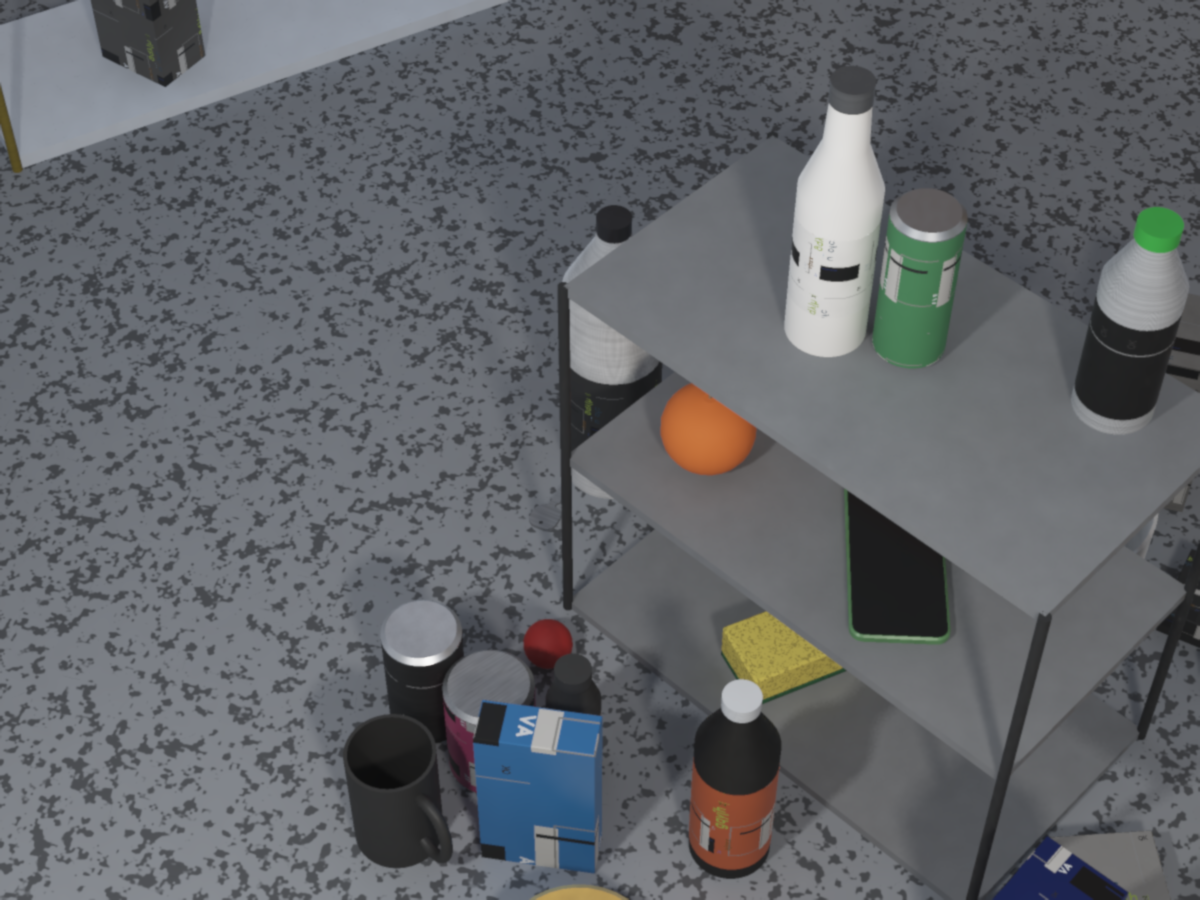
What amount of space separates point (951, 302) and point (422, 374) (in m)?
0.714

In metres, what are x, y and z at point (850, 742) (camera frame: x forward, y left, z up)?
(1.821, -0.210, -0.245)

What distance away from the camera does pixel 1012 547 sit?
1463 millimetres

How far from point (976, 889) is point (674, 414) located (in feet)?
1.433

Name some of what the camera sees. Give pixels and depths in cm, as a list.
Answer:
- bottle [836,225]: 148.2 cm
- mug [401,812]: 169.0 cm

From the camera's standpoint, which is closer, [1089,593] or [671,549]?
[1089,593]

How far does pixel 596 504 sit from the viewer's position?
2003 millimetres

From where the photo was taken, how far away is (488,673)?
1744 millimetres

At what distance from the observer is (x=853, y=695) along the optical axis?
72.92 inches

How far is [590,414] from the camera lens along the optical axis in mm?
1927

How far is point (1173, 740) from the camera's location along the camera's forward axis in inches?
72.19

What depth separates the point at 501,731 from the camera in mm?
1632

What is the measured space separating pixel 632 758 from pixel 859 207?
566 mm

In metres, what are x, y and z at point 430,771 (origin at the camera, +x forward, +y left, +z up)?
(1.681, 0.131, -0.248)

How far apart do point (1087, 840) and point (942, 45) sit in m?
1.041

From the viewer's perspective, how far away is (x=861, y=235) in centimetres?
149.3

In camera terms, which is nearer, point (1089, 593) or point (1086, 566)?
point (1086, 566)

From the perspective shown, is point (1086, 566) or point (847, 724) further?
point (847, 724)
